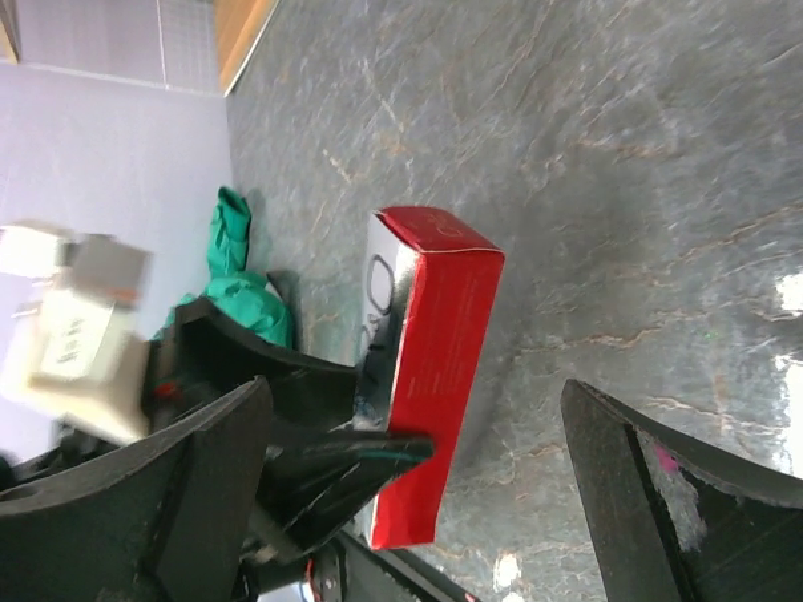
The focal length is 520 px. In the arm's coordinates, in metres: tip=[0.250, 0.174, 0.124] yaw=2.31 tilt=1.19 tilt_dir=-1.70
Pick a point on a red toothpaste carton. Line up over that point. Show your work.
Red toothpaste carton: pixel (432, 271)
Where the gripper would land: (654, 358)
Offset right in the picture: about -0.050 m
Offset up in the picture: about 0.035 m
Picture right, in the arm's axes = (cos(yaw), sin(yaw)) = (cos(2.31), sin(2.31)) = (-0.674, 0.739)
Picture up, in the arm's axes = (-sin(yaw), cos(yaw)) = (-0.739, -0.674)
Move = offset right * picture right + offset up * picture up = -0.050 * (-0.674, 0.739) + 0.035 * (-0.739, -0.674) = (0.008, -0.061) m
Goal = tip + move = (0.250, 0.174) + (0.008, -0.061) = (0.258, 0.113) m
Distance to move = sqrt(0.008^2 + (-0.061)^2) = 0.062 m
Lined up already (within 0.02 m)? 0.062 >= 0.02, so no
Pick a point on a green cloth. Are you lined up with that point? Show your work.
Green cloth: pixel (234, 289)
Where the gripper would land: (654, 358)
Offset right in the picture: about -0.439 m
Offset up in the picture: about 0.024 m
Picture right, in the arm's axes = (cos(yaw), sin(yaw)) = (cos(2.31), sin(2.31)) = (-0.674, 0.739)
Picture up, in the arm's axes = (-sin(yaw), cos(yaw)) = (-0.739, -0.674)
Move = offset right * picture right + offset up * picture up = -0.439 * (-0.674, 0.739) + 0.024 * (-0.739, -0.674) = (0.278, -0.341) m
Goal = tip + move = (0.250, 0.174) + (0.278, -0.341) = (0.528, -0.167) m
Distance to move = sqrt(0.278^2 + (-0.341)^2) = 0.440 m
Lined up (within 0.02 m)? 0.440 >= 0.02, so no
